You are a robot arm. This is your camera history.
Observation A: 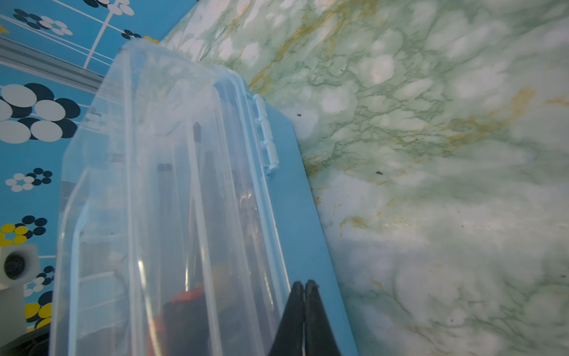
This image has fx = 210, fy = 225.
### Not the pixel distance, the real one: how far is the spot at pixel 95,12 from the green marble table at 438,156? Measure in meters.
0.686

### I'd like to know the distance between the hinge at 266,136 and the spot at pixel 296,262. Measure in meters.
0.078

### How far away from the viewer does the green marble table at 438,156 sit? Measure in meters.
0.134

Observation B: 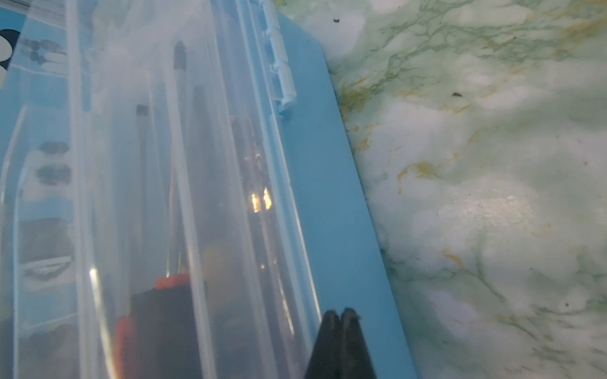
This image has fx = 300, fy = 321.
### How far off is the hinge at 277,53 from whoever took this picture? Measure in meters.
0.112

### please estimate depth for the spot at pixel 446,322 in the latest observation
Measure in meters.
0.130

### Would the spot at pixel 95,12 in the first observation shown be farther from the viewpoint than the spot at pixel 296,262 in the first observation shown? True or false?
True.

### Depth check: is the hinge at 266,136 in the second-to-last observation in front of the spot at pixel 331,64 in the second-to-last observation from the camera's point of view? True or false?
True.

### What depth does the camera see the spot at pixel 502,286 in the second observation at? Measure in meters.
0.116

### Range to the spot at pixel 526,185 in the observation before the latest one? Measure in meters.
0.106

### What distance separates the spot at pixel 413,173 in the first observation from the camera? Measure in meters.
0.141

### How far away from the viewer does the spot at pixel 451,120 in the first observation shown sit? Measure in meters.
0.132

